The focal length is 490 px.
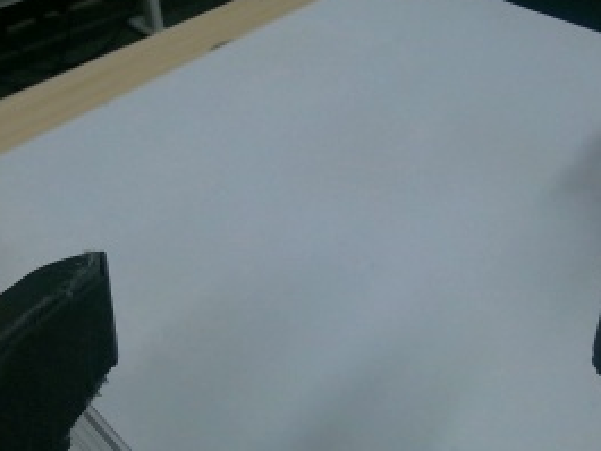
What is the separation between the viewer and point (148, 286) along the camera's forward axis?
0.866 ft

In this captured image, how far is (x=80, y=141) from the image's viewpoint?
346 millimetres

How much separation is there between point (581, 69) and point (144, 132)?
0.377m

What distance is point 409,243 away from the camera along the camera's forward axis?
0.953ft

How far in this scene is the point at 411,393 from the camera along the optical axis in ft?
0.749

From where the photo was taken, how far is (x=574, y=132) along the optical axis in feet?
1.217

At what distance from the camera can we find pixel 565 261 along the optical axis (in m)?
0.286

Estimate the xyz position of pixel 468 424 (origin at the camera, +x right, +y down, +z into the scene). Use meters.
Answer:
(0.076, 0.091, 0.219)

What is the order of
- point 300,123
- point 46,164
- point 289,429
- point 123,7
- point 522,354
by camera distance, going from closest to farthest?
point 289,429 < point 522,354 < point 46,164 < point 300,123 < point 123,7

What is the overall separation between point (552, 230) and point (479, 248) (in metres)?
0.052

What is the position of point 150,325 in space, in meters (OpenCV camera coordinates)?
(-0.075, 0.050, 0.248)

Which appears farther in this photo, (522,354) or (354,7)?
(354,7)

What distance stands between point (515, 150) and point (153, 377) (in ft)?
0.941

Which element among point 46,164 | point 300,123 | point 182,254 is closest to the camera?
point 182,254

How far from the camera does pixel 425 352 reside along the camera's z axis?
24.2 cm

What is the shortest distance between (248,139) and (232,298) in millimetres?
135

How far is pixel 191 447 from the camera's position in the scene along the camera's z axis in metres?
0.209

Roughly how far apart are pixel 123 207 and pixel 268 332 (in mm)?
126

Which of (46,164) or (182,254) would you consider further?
(46,164)

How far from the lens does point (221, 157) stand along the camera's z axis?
0.338 metres

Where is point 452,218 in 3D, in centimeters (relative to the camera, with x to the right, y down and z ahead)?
(9.5, -0.4, 30.6)

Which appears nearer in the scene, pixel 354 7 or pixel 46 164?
pixel 46 164

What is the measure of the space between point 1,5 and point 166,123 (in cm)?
148.7
